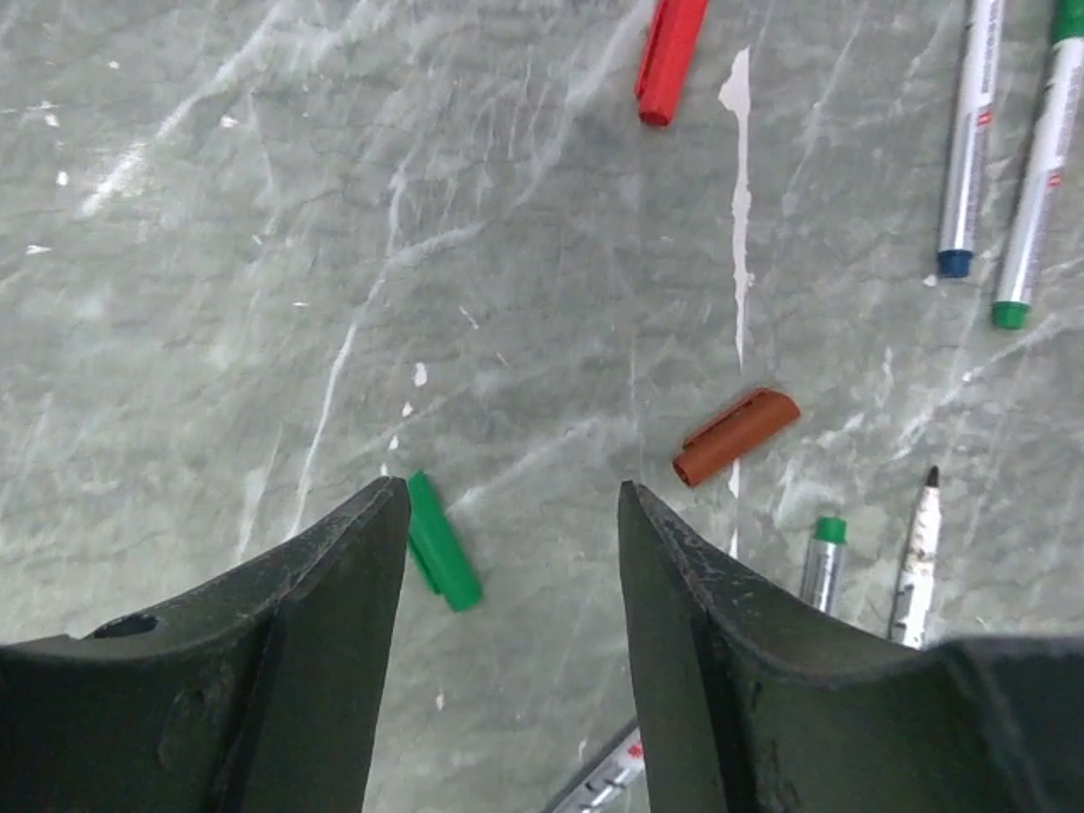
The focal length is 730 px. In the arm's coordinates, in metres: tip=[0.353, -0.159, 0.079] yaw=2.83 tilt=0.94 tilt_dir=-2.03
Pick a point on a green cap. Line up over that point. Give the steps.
Green cap: at (441, 546)
Where the gripper would land: (478, 478)
Error right in the picture ≈ -0.011 m
Error up in the picture ≈ -0.019 m
Picture right, in the arm's axes = (cos(yaw), sin(yaw)) = (cos(2.83), sin(2.83)) = (-0.952, 0.307)
Picture up, in the arm's axes = (-sin(yaw), cos(yaw)) = (-0.307, -0.952)
Move = error right · picture right + error up · picture up = -0.011 · (-0.952, 0.307) + (-0.019) · (-0.307, -0.952) = (0.016, 0.015) m
New position = tip + move = (0.353, -0.159) + (0.016, 0.015) = (0.369, -0.144) m
Length of the move = √(0.016² + 0.015²) = 0.022 m
Lined up to begin with (within 0.02 m)? 0.022 ≥ 0.02, so no
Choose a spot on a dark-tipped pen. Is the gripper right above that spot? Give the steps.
Dark-tipped pen: at (917, 568)
Where the gripper would land: (478, 478)
Error right in the picture ≈ 0.144 m
Error up in the picture ≈ -0.030 m
Picture right, in the arm's axes = (cos(yaw), sin(yaw)) = (cos(2.83), sin(2.83)) = (-0.952, 0.307)
Picture up, in the arm's axes = (-sin(yaw), cos(yaw)) = (-0.307, -0.952)
Move = error right · picture right + error up · picture up = 0.144 · (-0.952, 0.307) + (-0.030) · (-0.307, -0.952) = (-0.128, 0.073) m
New position = tip + move = (0.353, -0.159) + (-0.128, 0.073) = (0.225, -0.086) m
Length of the move = √((-0.128)² + 0.073²) = 0.147 m
Lined up (within 0.02 m)? 0.147 ≥ 0.02, so no
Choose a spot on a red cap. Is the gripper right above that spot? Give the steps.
Red cap: at (669, 60)
Where the gripper would land: (478, 478)
Error right in the picture ≈ 0.056 m
Error up in the picture ≈ 0.127 m
Picture right, in the arm's axes = (cos(yaw), sin(yaw)) = (cos(2.83), sin(2.83)) = (-0.952, 0.307)
Picture up, in the arm's axes = (-sin(yaw), cos(yaw)) = (-0.307, -0.952)
Move = error right · picture right + error up · picture up = 0.056 · (-0.952, 0.307) + 0.127 · (-0.307, -0.952) = (-0.092, -0.104) m
New position = tip + move = (0.353, -0.159) + (-0.092, -0.104) = (0.261, -0.263) m
Length of the move = √((-0.092)² + (-0.104)²) = 0.139 m
Lined up (within 0.02 m)? 0.139 ≥ 0.02, so no
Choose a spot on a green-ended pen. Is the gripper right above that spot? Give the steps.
Green-ended pen: at (827, 559)
Where the gripper would land: (478, 478)
Error right in the picture ≈ 0.111 m
Error up in the picture ≈ -0.026 m
Picture right, in the arm's axes = (cos(yaw), sin(yaw)) = (cos(2.83), sin(2.83)) = (-0.952, 0.307)
Picture up, in the arm's axes = (-sin(yaw), cos(yaw)) = (-0.307, -0.952)
Move = error right · picture right + error up · picture up = 0.111 · (-0.952, 0.307) + (-0.026) · (-0.307, -0.952) = (-0.098, 0.059) m
New position = tip + move = (0.353, -0.159) + (-0.098, 0.059) = (0.255, -0.100) m
Length of the move = √((-0.098)² + 0.059²) = 0.114 m
Lined up (within 0.02 m)? 0.114 ≥ 0.02, so no
